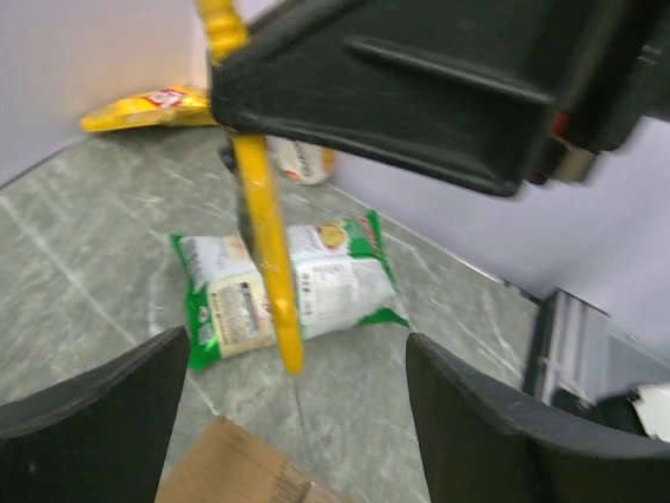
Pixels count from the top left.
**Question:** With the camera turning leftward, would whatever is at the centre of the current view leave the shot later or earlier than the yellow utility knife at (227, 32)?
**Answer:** earlier

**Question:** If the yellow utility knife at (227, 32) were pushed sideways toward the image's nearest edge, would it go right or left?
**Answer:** left

